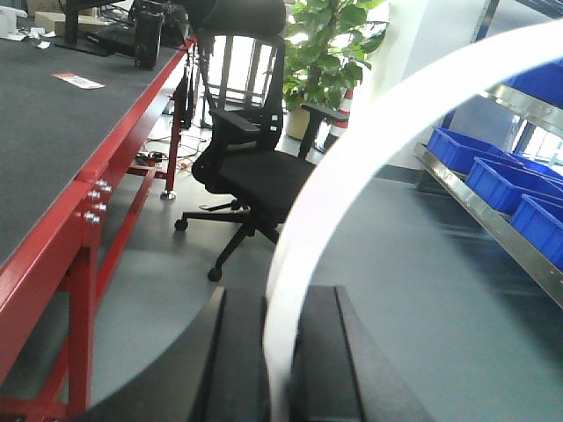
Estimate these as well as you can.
[request] How much greater is the camera distance to the spot at pixel (547, 89) than to the spot at pixel (462, 362)? I need it in m.
[reply] The spot at pixel (547, 89) sits 0.36 m further back.
[request] Is the white PVC pipe at (289, 264) less than 0.04 m away from where the picture was taken? Reply YES or NO.
[reply] NO
[request] Distance of the spot at pixel (103, 360) from the lens? I need it in m.
[reply] 1.34 m from the camera.
[request] From the camera's point of view, is the spot at pixel (533, 252) or the spot at pixel (87, 392) farther away?
[reply] The farther one is the spot at pixel (533, 252).
[request] What's the distance from my viewpoint to the spot at pixel (187, 107)? I need it in m.
[reply] 2.02 m.
[request] How far is the spot at pixel (217, 390) from me, looking through this camera? I need it in m.
[reply] Looks like 0.08 m.
